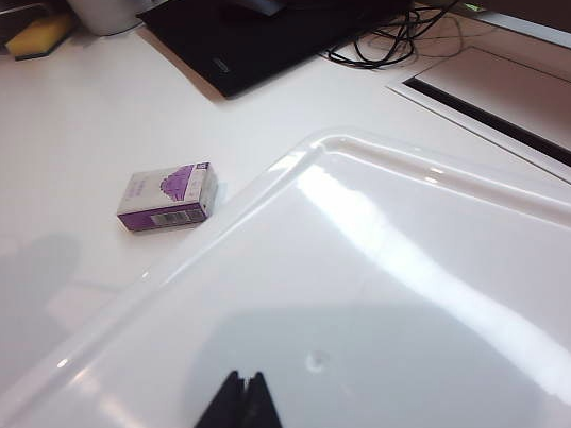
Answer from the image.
Ranking the surface at (546, 14) and the surface at (236, 286) by distance from the camera, which comes out farther?
a. the surface at (546, 14)
b. the surface at (236, 286)
Answer: a
I'd like the distance from the camera to the surface at (272, 343).
a. 31 cm
b. 22 cm
Answer: a
The surface at (435, 261) — depth?
a. 4 cm
b. 33 cm
c. 8 cm
d. 16 cm
Answer: b
I want to know how far the surface at (514, 101) is from the camera.
a. 67 cm
b. 44 cm
c. 28 cm
Answer: b
Camera distance of the surface at (246, 361)?
a. 52 cm
b. 18 cm
c. 31 cm
d. 88 cm
Answer: c
Find the real distance, not the image one, between the surface at (236, 286) and the surface at (514, 101).
a. 54 cm
b. 17 cm
c. 30 cm
d. 96 cm
Answer: c
What distance separates the surface at (347, 391) from the camera?
a. 14 cm
b. 7 cm
c. 58 cm
d. 28 cm
Answer: d
